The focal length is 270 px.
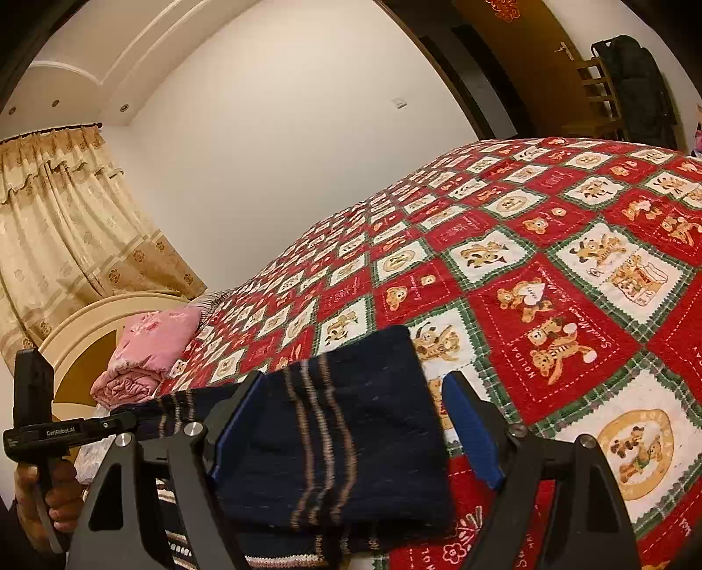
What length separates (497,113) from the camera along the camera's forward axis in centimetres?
273.5

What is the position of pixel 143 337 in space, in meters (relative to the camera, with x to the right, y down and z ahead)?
(-0.880, 0.149, 0.868)

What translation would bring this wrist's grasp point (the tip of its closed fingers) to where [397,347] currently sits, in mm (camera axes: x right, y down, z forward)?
(37, 2, 100)

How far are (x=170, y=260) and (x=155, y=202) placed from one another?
2.277 feet

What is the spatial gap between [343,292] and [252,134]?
6.284 ft

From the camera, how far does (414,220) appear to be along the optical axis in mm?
505

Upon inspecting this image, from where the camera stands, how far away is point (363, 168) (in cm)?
182.8

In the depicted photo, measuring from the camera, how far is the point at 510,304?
0.667ft

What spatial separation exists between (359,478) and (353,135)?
2.077 m

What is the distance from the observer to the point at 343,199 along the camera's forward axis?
6.253 feet

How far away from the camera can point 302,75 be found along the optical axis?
1486mm

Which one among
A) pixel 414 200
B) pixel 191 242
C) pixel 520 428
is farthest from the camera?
pixel 191 242

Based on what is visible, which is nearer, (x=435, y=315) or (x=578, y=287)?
(x=578, y=287)

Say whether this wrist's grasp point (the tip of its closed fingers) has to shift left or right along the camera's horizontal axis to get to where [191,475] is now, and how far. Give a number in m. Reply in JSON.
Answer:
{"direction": "left", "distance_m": 0.044}

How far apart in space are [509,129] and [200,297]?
4251 millimetres

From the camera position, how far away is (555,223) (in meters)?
0.234

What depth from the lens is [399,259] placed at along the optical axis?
1.248ft

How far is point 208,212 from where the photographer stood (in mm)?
1823

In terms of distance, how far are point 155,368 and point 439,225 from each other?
1001mm

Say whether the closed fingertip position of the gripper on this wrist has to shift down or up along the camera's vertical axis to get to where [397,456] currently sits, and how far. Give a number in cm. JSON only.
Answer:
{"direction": "down", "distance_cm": 6.1}

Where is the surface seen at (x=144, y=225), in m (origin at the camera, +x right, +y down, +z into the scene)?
(-1.485, -0.541, 1.426)

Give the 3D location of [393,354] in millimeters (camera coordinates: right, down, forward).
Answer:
(33, 45, 225)

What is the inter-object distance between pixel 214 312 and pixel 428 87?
218.3 centimetres

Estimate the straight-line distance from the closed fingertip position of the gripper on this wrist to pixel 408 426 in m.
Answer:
0.069

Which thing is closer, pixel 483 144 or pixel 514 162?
pixel 514 162

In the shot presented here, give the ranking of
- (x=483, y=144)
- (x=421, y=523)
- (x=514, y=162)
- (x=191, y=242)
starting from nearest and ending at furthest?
(x=421, y=523) → (x=514, y=162) → (x=483, y=144) → (x=191, y=242)
